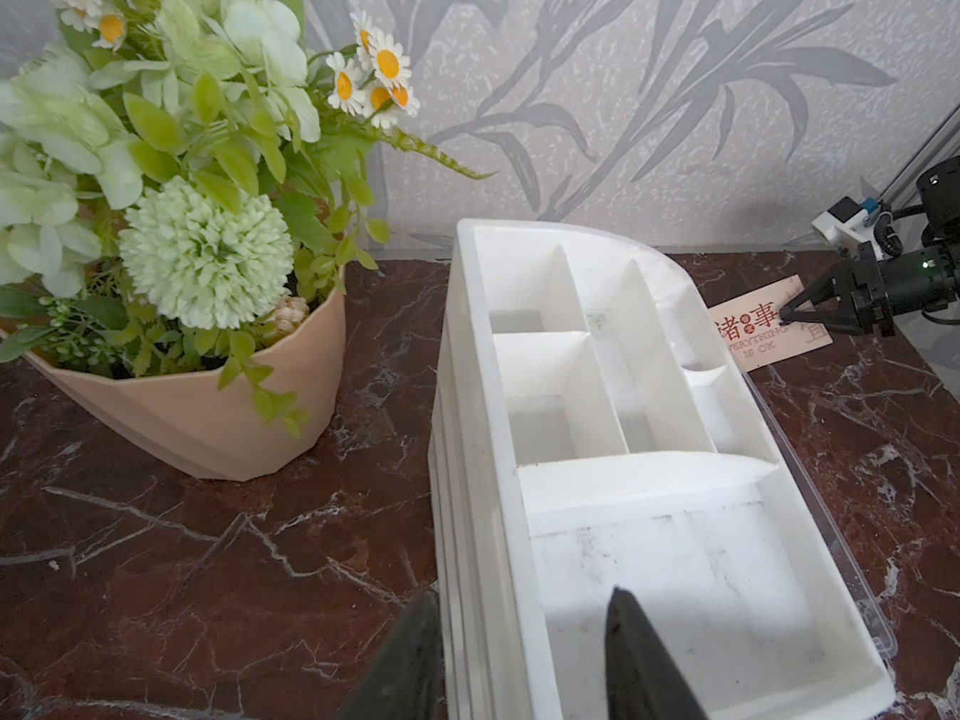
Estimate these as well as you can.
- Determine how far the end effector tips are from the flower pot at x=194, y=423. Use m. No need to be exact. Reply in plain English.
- The distance separating the flower pot from the fingertips is 0.29m.
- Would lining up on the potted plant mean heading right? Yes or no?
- no
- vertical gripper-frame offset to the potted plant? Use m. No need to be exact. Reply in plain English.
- According to the wrist camera, the potted plant sits relative to the claw's center line at 0.04m up.
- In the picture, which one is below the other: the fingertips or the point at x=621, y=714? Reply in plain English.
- The point at x=621, y=714 appears below the fingertips in the picture.
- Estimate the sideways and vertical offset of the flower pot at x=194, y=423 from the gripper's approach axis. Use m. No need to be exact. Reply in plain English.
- The sideways and vertical offset from the gripper's axis to the flower pot at x=194, y=423 is 0.21m left and 0.09m down.
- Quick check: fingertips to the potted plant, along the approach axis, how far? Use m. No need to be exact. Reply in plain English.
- Counting only the direction the gripper points, the potted plant is ahead of the jaw tips by 0.13m.
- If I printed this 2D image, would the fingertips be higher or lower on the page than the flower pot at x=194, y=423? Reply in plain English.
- The fingertips are lower in the 2D image.
